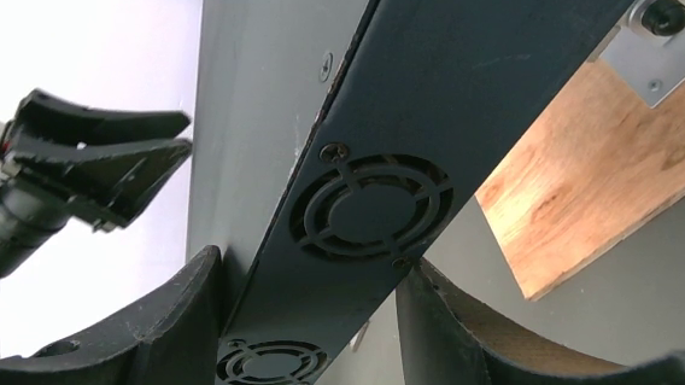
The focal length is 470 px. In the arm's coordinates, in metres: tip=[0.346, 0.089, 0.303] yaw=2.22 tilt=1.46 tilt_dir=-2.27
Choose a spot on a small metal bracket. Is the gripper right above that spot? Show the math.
Small metal bracket: at (654, 63)
Going straight down, the gripper lands at: (316, 255)
Gap right in the picture ≈ 0.007 m
Gap up in the picture ≈ 0.183 m
Picture right, in the arm's axes = (cos(yaw), sin(yaw)) = (cos(2.22), sin(2.22)) = (-0.605, 0.797)
Picture up, in the arm's axes = (-sin(yaw), cos(yaw)) = (-0.797, -0.605)
Move = gap right × picture right + gap up × picture up = 0.007 × (-0.605, 0.797) + 0.183 × (-0.797, -0.605) = (-0.150, -0.105) m
Target = tip + move = (0.346, 0.089) + (-0.150, -0.105) = (0.196, -0.016) m
Distance to move = √((-0.150)² + (-0.105)²) = 0.183 m
Lined up (within 0.02 m)? 0.183 ≥ 0.02, so no
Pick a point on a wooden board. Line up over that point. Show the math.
Wooden board: at (602, 162)
Going straight down, the gripper lands at: (316, 255)
Gap right in the picture ≈ -0.052 m, ignoring height (the point only appears right of the landing spot because of the viewpoint)
Gap up in the picture ≈ 0.132 m
Picture right, in the arm's axes = (cos(yaw), sin(yaw)) = (cos(2.22), sin(2.22)) = (-0.605, 0.797)
Picture up, in the arm's axes = (-sin(yaw), cos(yaw)) = (-0.797, -0.605)
Move = gap right × picture right + gap up × picture up = -0.052 × (-0.605, 0.797) + 0.132 × (-0.797, -0.605) = (-0.074, -0.121) m
Target = tip + move = (0.346, 0.089) + (-0.074, -0.121) = (0.272, -0.032) m
Distance to move = √((-0.074)² + (-0.121)²) = 0.142 m
Already lined up (within 0.02 m)? 0.142 ≥ 0.02, so no
